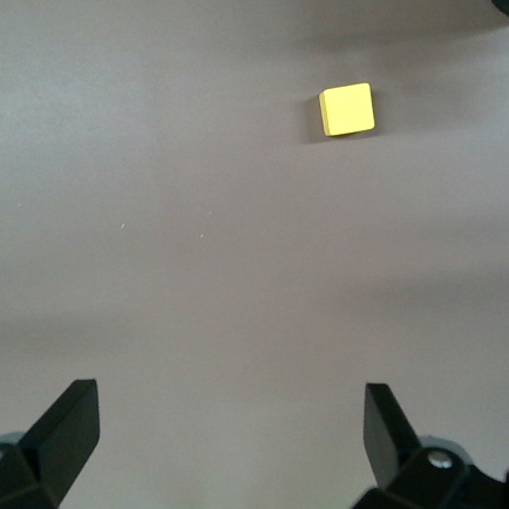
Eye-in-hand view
How far should you strafe to line up with the block at (346, 110)? Answer in inches. -> Right: 4.0 inches
Can you tell how far the block at (346, 110) is from the camera? Answer in inches. -> 19.4 inches
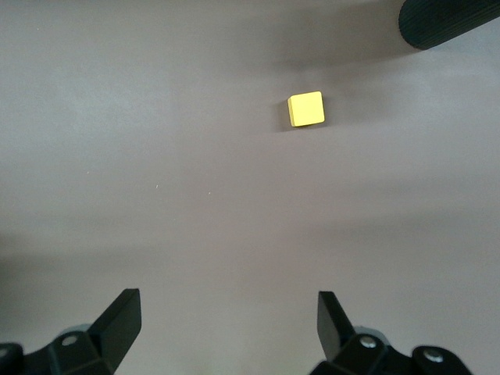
How far should you strafe to line up with the block at (305, 109)? Answer in inches. -> Right: 4.0 inches
Can you tell how far the block at (305, 109) is from the camera? Answer in inches. -> 19.4 inches
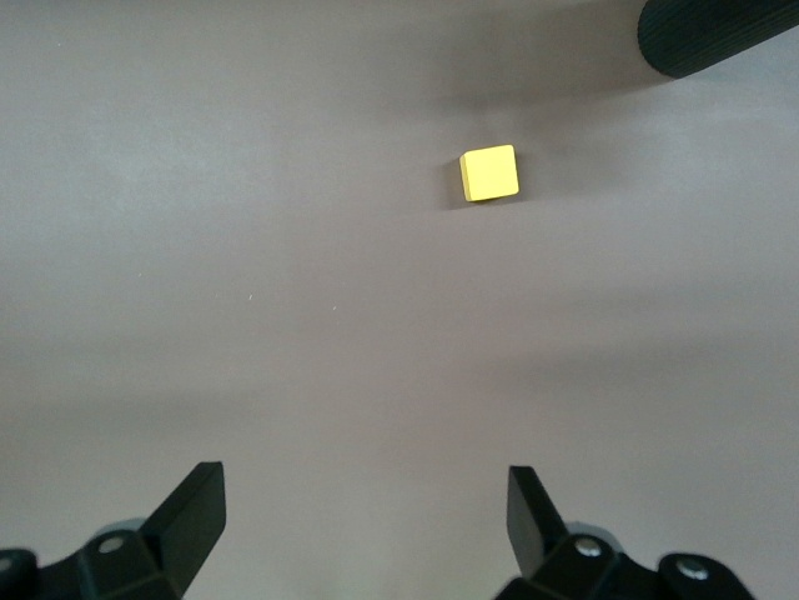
How far should you strafe to line up with the cube at (490, 174)? Answer in inches. -> Right: 4.1 inches
Can you tell how far the cube at (490, 174) is from the camera? Answer in inches. -> 19.4 inches
